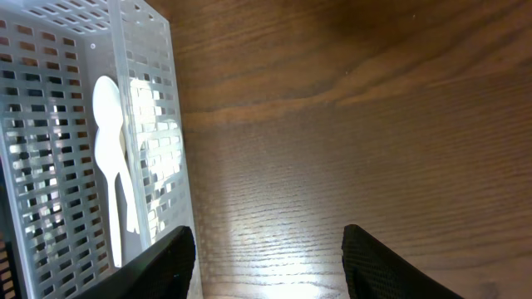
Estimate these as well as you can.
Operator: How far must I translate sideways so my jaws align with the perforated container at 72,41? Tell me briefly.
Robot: 8.1 inches left.
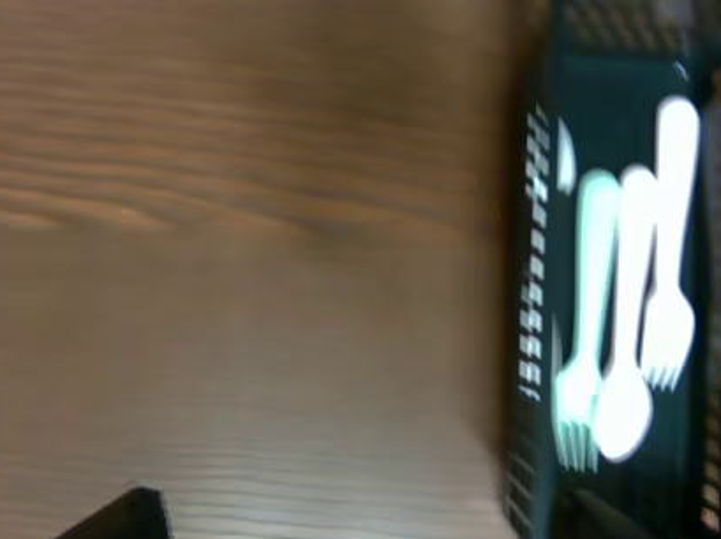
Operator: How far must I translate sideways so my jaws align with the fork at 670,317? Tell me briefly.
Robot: 6.7 inches right.
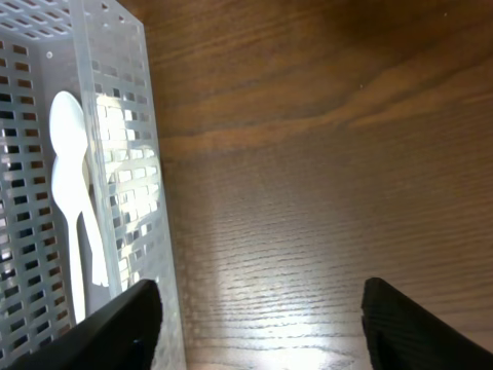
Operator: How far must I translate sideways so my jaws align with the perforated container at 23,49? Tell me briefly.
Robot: 7.9 inches left.
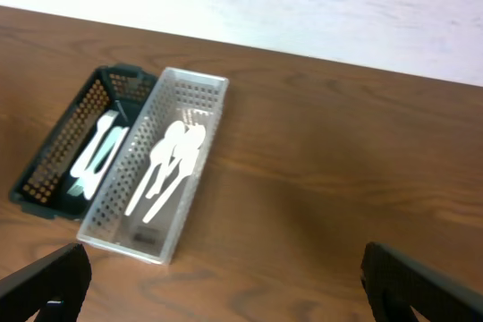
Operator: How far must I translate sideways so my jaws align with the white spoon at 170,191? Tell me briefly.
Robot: 3.6 inches left.
